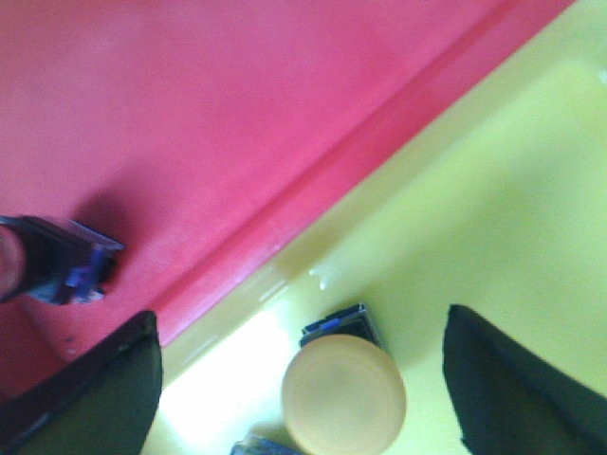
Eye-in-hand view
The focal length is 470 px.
(1) I need the approach-axis distance from the fingertips to the yellow tray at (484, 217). I need it in centimetres. Just the number.
Solution: 9.7
(2) How far to the left or right of where the gripper is pointing is the yellow tray? I need it in centimetres.
Solution: right by 7.7
